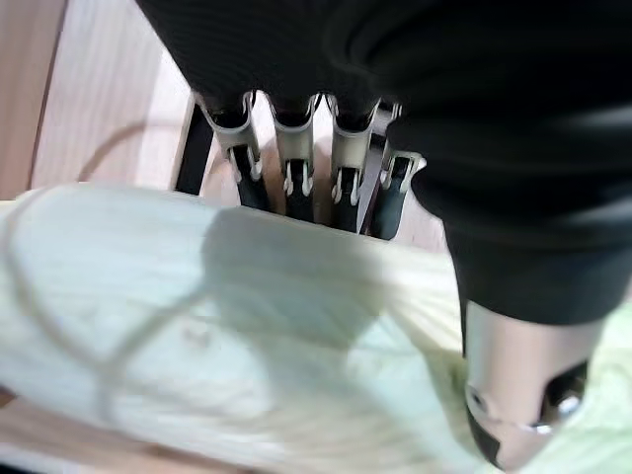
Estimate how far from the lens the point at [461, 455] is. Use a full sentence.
In camera coordinates, the point at [461, 455] has a depth of 3.8 inches.
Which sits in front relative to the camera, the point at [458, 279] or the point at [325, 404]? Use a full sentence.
Of the point at [458, 279] and the point at [325, 404], the one in front from the camera's view is the point at [458, 279].
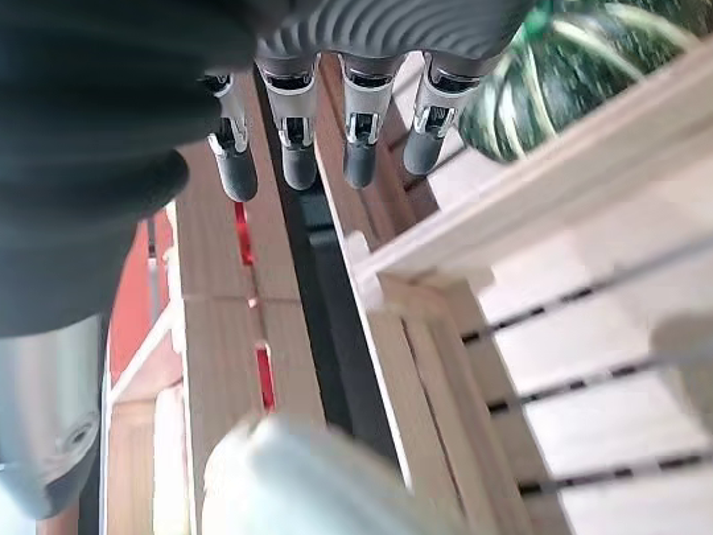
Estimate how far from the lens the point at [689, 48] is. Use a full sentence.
In camera coordinates, the point at [689, 48] has a depth of 13.3 inches.
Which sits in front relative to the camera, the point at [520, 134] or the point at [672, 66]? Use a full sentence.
Of the point at [520, 134] and the point at [672, 66], the one in front from the camera's view is the point at [672, 66].
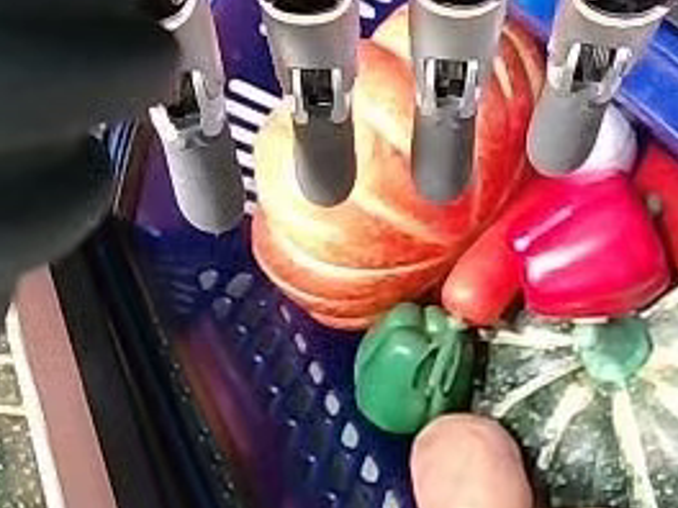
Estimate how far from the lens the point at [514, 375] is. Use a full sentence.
In camera coordinates, the point at [514, 375] has a depth of 20.3 inches.
